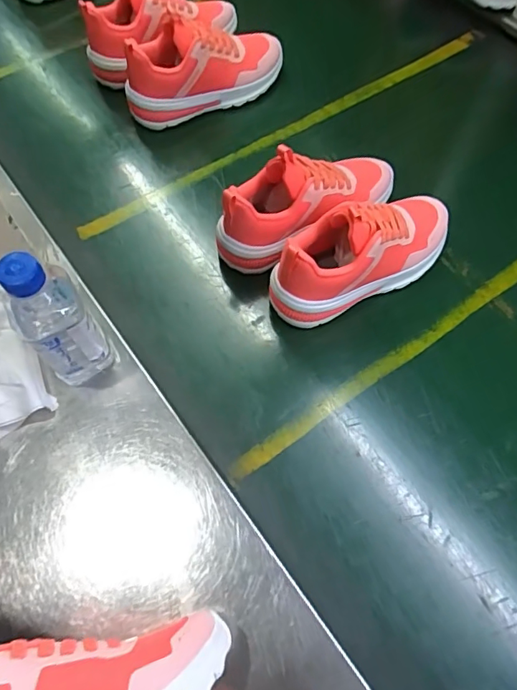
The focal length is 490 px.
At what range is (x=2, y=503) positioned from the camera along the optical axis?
0.446 meters

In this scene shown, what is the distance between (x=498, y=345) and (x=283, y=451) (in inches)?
10.57

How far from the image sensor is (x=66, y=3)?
79.7cm

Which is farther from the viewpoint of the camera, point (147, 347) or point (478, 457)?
point (147, 347)

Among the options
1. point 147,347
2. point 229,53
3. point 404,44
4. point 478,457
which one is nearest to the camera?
point 478,457

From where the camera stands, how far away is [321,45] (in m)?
0.935

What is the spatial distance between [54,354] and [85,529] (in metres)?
0.160

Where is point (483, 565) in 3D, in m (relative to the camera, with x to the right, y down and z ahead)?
(0.206, 0.201, 0.449)

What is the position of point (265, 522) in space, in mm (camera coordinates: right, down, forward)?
(7, 167, 464)

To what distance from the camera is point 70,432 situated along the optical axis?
1.548 ft

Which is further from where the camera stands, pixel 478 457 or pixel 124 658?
pixel 478 457

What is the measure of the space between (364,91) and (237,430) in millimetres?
537

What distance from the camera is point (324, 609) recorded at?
43.2 cm

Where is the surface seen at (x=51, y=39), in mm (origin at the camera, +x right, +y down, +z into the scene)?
(-346, -510, 815)

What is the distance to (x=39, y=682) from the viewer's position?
28.2 cm

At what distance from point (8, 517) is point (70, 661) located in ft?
0.602

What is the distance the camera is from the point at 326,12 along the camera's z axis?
91.9 centimetres

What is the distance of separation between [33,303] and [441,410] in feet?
1.358

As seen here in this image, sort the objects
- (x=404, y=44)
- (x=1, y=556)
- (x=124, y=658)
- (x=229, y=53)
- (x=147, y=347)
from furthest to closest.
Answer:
(x=404, y=44)
(x=229, y=53)
(x=147, y=347)
(x=1, y=556)
(x=124, y=658)

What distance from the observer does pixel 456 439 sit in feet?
1.637

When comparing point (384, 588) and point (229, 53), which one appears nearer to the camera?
point (384, 588)

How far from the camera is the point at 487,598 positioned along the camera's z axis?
17.24 inches
